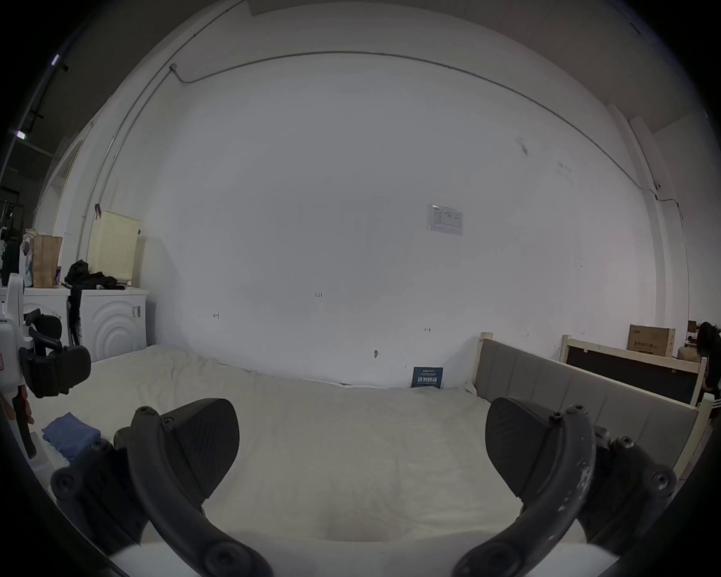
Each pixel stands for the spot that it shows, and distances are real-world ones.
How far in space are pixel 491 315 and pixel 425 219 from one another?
2.247 feet

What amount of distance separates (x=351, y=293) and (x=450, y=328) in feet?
1.927

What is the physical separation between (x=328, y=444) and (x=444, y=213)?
1252 mm

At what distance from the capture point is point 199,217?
3.830 feet

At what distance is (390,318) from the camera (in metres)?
1.151

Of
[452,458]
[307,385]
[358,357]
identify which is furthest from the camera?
[358,357]

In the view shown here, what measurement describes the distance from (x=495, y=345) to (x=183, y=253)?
6.371 feet

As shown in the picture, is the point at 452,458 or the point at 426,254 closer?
the point at 452,458

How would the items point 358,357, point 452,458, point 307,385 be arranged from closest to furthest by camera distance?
point 452,458
point 307,385
point 358,357

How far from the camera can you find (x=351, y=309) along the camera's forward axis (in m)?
1.151

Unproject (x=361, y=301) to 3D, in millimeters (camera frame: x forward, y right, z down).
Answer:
(1154, 6, 67)

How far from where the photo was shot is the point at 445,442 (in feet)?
1.893

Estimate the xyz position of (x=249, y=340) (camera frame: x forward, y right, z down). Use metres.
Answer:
(1.134, -0.637, 0.296)

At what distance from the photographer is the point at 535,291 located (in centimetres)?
116.3

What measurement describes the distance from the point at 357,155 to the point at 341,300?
87.2cm

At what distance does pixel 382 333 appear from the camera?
1.147m

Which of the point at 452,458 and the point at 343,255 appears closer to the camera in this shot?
the point at 452,458

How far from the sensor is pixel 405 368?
1138 mm

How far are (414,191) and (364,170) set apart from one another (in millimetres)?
319

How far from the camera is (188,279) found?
1152 millimetres

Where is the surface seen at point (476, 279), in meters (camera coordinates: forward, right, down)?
(1.164, 0.675, -0.056)

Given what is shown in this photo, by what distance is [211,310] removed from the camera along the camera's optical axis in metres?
1.143
